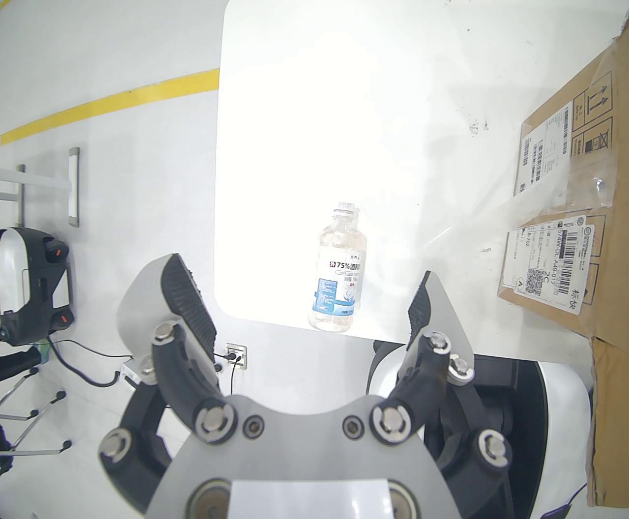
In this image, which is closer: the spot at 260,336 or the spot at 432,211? The spot at 432,211
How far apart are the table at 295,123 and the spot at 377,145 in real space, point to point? 136 millimeters
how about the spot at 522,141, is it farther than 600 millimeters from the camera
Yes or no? No
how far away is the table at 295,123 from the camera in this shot 371 millimeters
